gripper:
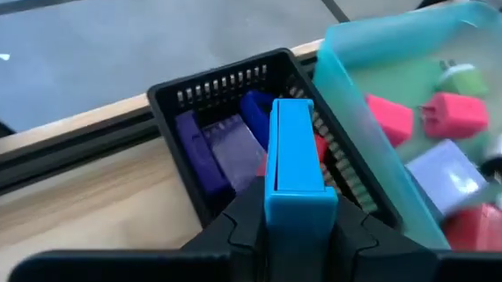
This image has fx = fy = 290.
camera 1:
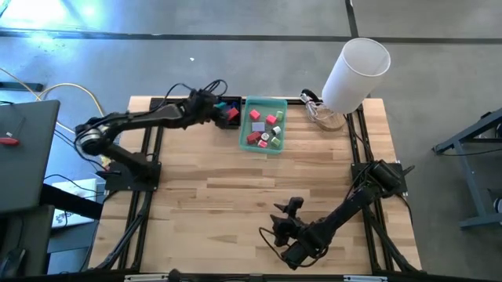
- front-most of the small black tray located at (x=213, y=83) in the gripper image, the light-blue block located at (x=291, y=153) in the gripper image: the light-blue block
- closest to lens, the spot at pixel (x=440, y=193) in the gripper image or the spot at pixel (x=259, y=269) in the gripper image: the spot at pixel (x=259, y=269) in the gripper image
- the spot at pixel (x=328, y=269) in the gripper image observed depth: 7 centimeters
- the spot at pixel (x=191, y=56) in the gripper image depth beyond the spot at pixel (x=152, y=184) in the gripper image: 101 centimeters
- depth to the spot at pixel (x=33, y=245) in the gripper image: 19 centimeters
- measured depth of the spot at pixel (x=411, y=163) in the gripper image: 23 centimeters
